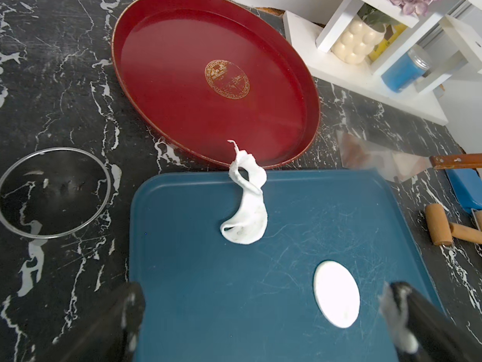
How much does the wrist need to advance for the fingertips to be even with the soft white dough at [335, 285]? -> 14.0 cm more.
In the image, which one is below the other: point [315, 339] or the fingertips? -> In the image, point [315, 339] is below the fingertips.
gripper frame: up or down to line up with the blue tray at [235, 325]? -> In the gripper's own frame, pointing straight at the blue tray at [235, 325] requires the gripper to move down.
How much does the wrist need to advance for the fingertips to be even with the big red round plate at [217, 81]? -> 31.7 cm more.
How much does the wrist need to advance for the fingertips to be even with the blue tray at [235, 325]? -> 8.2 cm more.
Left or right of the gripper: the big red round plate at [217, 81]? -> That's left.
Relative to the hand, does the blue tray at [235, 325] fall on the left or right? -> Left, no doubt.
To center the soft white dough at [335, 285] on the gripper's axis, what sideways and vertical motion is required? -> You'd move 8.0 cm to the right and 18.2 cm down.
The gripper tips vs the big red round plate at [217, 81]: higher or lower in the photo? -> The gripper tips are lower in the photo.
